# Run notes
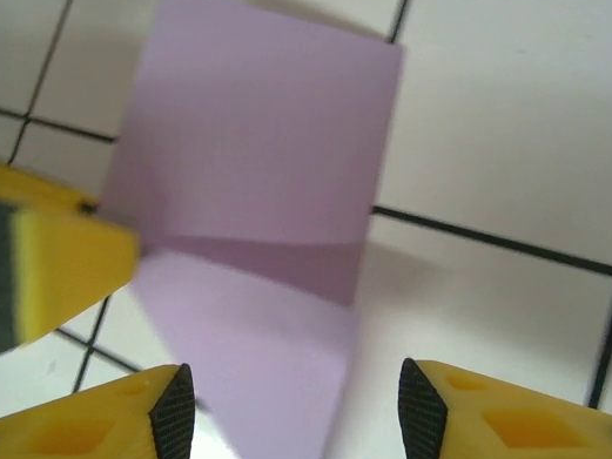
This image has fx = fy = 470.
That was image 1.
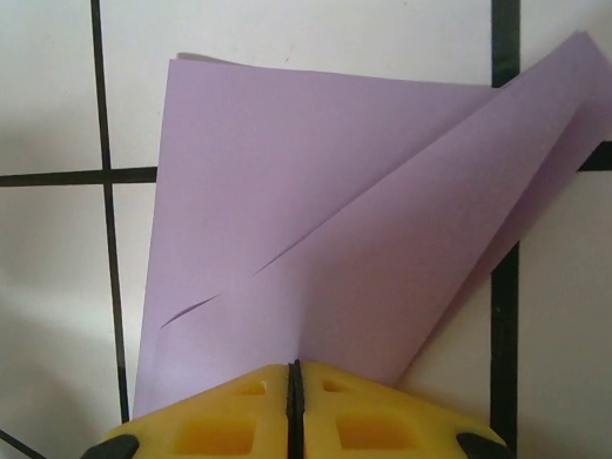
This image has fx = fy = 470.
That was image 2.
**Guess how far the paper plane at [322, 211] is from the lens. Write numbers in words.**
eighty-nine millimetres

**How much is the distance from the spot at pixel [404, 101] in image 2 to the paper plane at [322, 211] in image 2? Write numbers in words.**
twenty-five millimetres

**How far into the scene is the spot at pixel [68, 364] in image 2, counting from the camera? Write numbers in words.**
one hundred forty-seven millimetres

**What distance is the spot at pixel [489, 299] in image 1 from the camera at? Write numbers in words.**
one hundred sixty-six millimetres

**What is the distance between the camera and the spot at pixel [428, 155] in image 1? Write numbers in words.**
one hundred eighty-one millimetres

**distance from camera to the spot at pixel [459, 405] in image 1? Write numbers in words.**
seventy-two millimetres

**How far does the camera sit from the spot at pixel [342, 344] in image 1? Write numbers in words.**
one hundred seventy-eight millimetres

